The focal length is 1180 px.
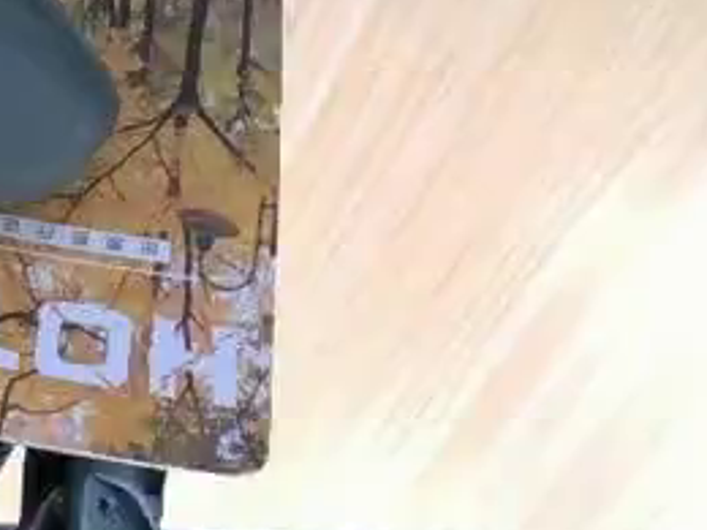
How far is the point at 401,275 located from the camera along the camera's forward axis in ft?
1.170

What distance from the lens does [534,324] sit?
401 mm

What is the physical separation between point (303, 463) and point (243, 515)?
2.7cm

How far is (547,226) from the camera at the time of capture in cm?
37.5

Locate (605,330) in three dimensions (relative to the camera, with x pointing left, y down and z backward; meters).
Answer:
(-0.080, 0.022, -0.419)

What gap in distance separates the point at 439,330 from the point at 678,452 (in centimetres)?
15.4

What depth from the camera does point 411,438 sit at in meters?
0.406

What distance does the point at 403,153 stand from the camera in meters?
0.328

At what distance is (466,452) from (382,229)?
116 millimetres

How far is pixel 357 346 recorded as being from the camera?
1.202ft

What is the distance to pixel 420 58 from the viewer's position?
12.25 inches

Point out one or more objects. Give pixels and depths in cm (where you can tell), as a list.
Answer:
- wooden tabletop (594, 167): 36.8 cm
- orange-brown hotel card (167, 191)

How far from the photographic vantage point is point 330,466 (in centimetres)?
39.6

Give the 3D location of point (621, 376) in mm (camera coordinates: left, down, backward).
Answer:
(-89, 40, -440)
